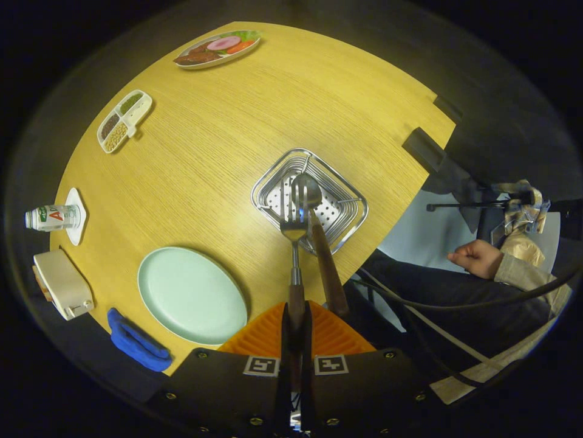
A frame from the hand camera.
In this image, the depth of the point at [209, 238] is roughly 273 mm.
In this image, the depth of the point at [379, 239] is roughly 264 mm.
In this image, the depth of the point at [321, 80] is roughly 268 mm.
